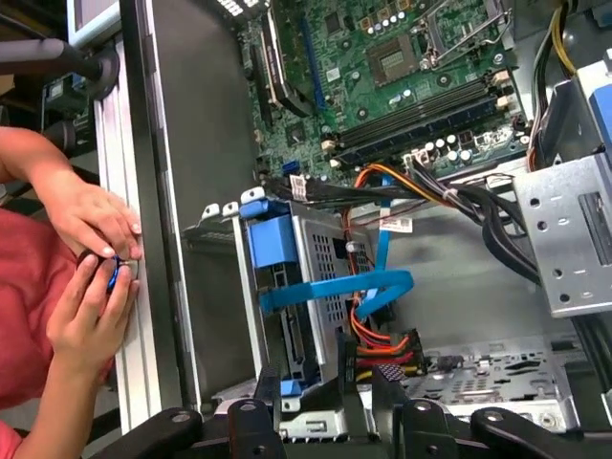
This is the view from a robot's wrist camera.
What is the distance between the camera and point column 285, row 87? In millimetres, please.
From the lens, point column 285, row 87 is about 322 millimetres away.
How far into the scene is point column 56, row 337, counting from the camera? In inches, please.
The depth of point column 56, row 337 is 18.1 inches.
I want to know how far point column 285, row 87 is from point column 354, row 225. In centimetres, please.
As the crow flies, point column 285, row 87 to point column 354, row 225 is 13.1 centimetres.
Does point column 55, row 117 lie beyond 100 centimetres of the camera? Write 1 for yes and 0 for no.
1
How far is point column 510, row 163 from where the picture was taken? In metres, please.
The depth of point column 510, row 163 is 0.304 metres.
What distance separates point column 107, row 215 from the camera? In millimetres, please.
From where the picture was taken, point column 107, row 215 is about 497 millimetres away.
